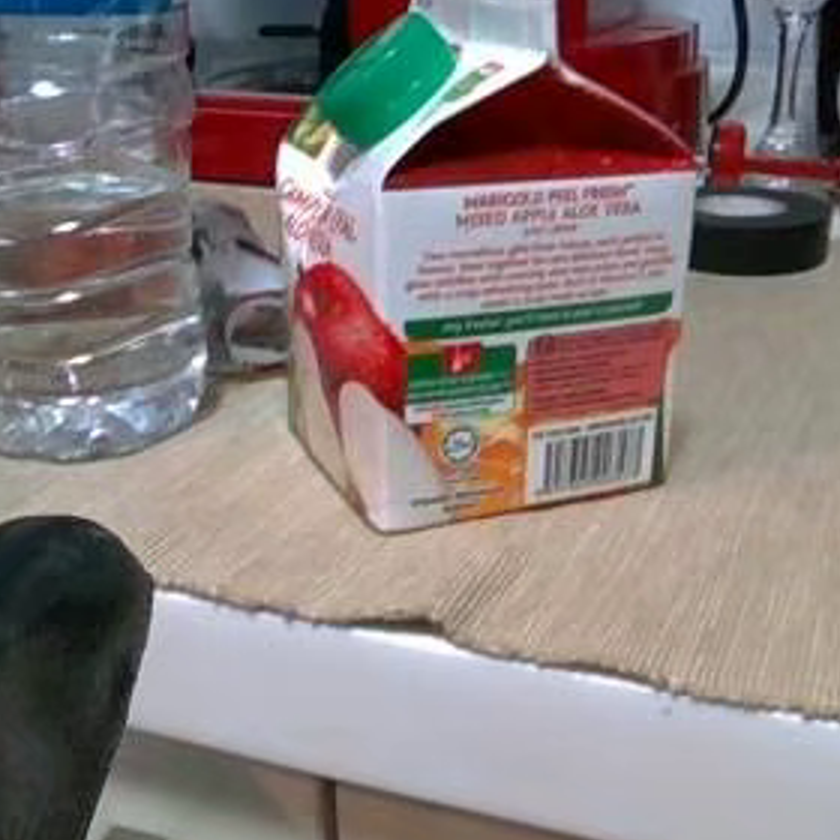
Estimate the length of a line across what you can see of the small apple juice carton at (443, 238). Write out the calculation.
Physical size ≈ 8.4 cm
Endpoints: (287, 249), (691, 223)
Size in pixels = √((691 - 287)² + (249 - 223)²) = 405 px
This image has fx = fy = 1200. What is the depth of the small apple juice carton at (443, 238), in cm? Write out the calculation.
Depth = focal length × physical size / size in pixels = 1200 × 8.4 / 405 = 24.9 cm
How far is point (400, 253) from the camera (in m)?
0.224
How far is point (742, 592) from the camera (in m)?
0.227
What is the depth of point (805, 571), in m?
0.234
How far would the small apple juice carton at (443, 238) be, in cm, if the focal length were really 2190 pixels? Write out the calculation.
Depth = focal length × physical size / size in pixels = 2190 × 8.4 / 405 = 45.4 cm
